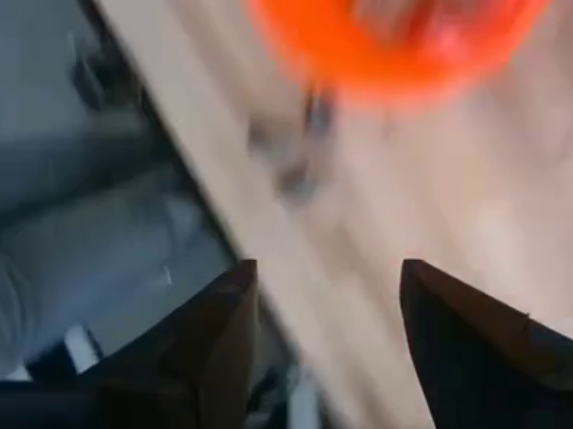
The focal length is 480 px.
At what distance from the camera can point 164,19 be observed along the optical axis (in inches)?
16.12

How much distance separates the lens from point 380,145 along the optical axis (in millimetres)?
358

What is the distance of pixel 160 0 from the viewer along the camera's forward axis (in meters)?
0.404

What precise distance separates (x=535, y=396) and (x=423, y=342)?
1.34 inches

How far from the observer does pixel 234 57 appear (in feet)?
1.282

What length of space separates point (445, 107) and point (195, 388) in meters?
0.311

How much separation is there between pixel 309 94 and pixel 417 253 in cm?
15.1

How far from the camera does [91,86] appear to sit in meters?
0.401

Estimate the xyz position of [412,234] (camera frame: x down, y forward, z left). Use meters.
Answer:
(0.015, 0.370, -0.099)

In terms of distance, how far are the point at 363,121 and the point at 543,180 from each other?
13.2cm

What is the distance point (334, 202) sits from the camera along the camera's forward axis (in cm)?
39.3

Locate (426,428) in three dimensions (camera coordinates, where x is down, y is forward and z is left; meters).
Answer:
(0.192, 0.425, -0.126)

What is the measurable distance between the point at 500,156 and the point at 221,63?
9.15 inches

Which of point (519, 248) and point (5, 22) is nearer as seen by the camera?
point (519, 248)

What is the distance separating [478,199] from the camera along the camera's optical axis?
338 mm

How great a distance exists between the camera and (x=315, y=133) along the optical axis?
0.375 metres

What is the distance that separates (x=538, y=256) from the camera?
332 millimetres

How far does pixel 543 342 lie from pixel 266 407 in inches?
23.58

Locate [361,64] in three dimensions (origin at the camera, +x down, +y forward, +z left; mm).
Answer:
(-81, 254, -41)

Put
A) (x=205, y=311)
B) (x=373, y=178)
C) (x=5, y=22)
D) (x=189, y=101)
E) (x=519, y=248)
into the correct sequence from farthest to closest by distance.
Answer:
(x=5, y=22), (x=189, y=101), (x=373, y=178), (x=519, y=248), (x=205, y=311)

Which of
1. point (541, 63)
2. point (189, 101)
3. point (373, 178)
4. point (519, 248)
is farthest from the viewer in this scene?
point (189, 101)

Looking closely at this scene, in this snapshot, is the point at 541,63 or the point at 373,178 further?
the point at 373,178
